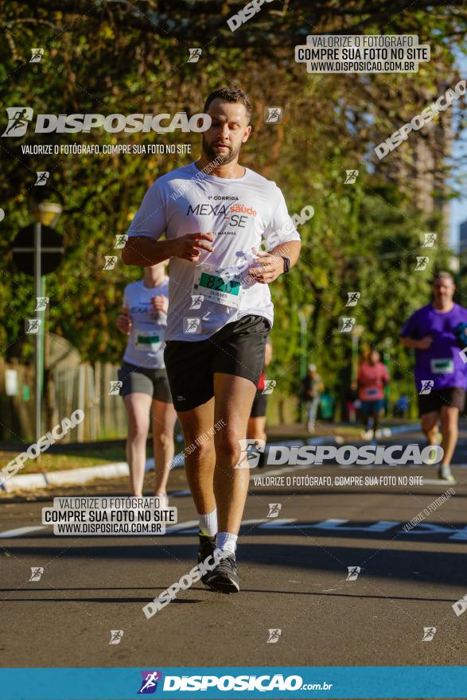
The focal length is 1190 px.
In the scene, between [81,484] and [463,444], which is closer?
[81,484]

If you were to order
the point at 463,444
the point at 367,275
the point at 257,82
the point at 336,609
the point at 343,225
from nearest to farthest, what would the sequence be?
the point at 336,609 → the point at 257,82 → the point at 463,444 → the point at 343,225 → the point at 367,275

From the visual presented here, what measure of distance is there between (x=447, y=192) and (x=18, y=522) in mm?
10120

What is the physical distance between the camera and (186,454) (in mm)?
5734

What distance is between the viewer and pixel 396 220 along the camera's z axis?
170 ft

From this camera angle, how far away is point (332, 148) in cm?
1889

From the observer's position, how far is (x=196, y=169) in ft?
18.9

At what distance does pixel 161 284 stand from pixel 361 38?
16.8ft

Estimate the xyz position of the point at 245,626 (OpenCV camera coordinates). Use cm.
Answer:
(5, 109, 470)

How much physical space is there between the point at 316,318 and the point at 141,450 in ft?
102

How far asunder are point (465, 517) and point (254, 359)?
428 cm

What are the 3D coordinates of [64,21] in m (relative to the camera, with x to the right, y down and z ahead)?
(-2.09, -4.06, 14.70)

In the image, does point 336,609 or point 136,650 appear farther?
point 336,609

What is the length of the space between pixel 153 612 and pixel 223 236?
176cm

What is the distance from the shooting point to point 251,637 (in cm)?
449

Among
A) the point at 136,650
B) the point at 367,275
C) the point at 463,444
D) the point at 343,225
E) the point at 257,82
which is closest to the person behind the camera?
the point at 136,650

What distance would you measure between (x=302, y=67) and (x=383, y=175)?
2767 millimetres

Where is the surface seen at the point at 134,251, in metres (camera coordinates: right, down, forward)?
(-0.47, -0.47, 5.71)

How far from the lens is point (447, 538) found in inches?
312

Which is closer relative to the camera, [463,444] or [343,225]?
[463,444]

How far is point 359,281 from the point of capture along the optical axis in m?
45.0

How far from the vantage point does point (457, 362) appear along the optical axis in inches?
468

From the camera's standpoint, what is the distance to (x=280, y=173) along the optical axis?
70.5 feet
